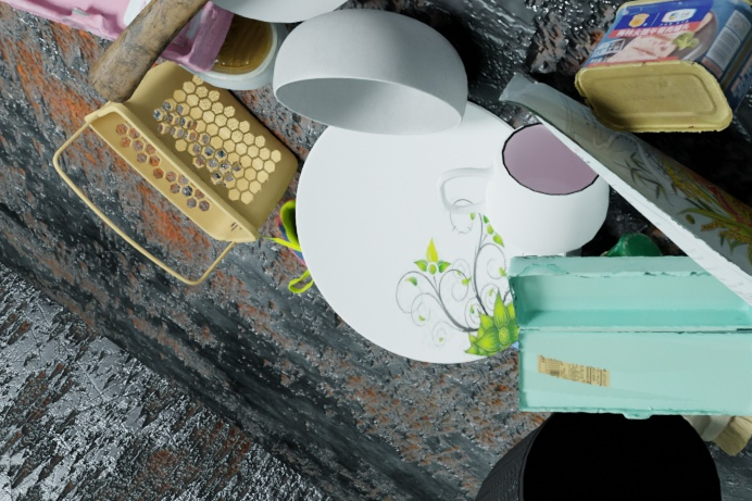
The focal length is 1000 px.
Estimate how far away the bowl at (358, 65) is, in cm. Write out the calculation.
Endpoints: (276, 59), (468, 83)
Physical size ≈ 13.7 cm
Apparent size = √((468 − 276)² + (83 − 59)²) = 193 px
Distance = focal length × physical size / apparent size = 1000 × 13.7 / 193 = 71.0 cm
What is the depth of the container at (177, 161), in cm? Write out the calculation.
Endpoints: (108, 102), (254, 241)
Physical size ≈ 19.9 cm
Apparent size = √((254 − 108)² + (241 − 102)²) = 202 px
Distance = focal length × physical size / apparent size = 1000 × 19.9 / 202 = 98.5 cm
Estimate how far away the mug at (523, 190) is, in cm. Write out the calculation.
Endpoints: (438, 185), (608, 204)
Physical size ≈ 12.2 cm
Apparent size = √((608 − 438)² + (204 − 185)²) = 171 px
Distance = focal length × physical size / apparent size = 1000 × 12.2 / 171 = 71.3 cm
